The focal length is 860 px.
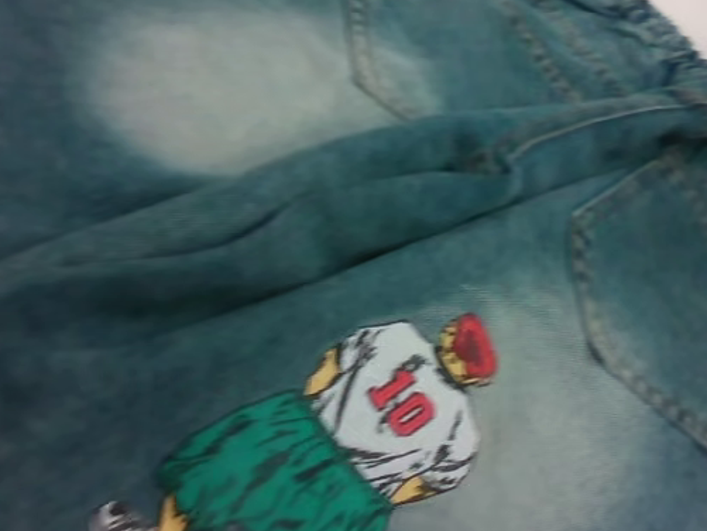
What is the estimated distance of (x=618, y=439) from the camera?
1.070 ft

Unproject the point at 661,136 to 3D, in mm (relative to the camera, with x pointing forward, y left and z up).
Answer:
(442, -155, 65)

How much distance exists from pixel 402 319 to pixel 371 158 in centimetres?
5.7

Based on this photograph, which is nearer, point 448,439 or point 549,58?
point 448,439

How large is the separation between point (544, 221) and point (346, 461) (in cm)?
14.1

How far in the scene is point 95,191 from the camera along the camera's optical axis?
26.9 centimetres

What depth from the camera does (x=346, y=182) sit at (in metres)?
0.289

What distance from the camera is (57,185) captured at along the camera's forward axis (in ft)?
0.862

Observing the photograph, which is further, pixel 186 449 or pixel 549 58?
pixel 549 58

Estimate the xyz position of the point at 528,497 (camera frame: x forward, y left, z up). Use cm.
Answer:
(28.9, -5.8, -7.7)

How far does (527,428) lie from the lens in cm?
30.6

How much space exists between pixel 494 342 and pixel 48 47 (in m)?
0.188

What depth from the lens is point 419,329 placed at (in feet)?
0.982

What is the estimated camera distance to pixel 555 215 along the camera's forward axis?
35.5 centimetres

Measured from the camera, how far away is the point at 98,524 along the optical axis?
0.696ft

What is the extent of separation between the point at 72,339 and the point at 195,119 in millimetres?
118

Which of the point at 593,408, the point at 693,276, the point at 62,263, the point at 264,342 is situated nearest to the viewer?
the point at 62,263

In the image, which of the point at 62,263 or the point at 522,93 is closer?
the point at 62,263

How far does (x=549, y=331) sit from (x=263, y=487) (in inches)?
5.67

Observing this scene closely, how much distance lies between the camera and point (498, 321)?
32.3 centimetres

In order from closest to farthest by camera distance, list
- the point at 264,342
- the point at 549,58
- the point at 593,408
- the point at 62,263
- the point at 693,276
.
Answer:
the point at 62,263
the point at 264,342
the point at 593,408
the point at 693,276
the point at 549,58

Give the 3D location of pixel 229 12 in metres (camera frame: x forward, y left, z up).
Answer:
(0.353, 0.051, 0.104)

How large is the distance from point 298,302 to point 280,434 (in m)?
0.039
